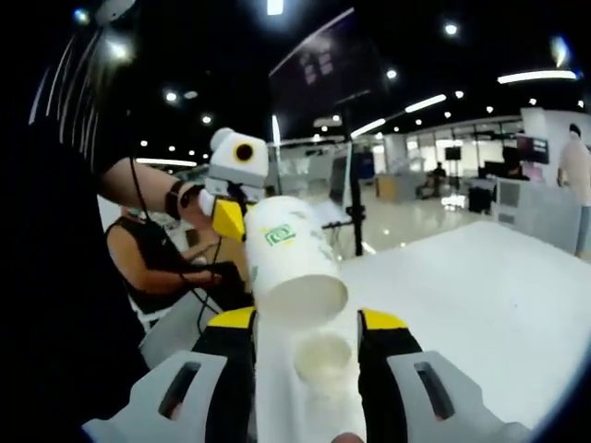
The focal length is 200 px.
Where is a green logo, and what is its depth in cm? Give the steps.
Pixel: (279, 235)
Opposite edges: (265, 239), (291, 230)
Size in the image = sqrt((291 - 265)^2 + (239 - 230)^2) = 28 px
Real size ≈ 1.7 cm
Distance from the camera = focal length * real size / size in the image = 200 * 1.7 / 28 = 12.1 cm
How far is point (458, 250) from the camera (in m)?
0.568
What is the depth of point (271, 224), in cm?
12.6
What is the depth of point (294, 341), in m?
0.352
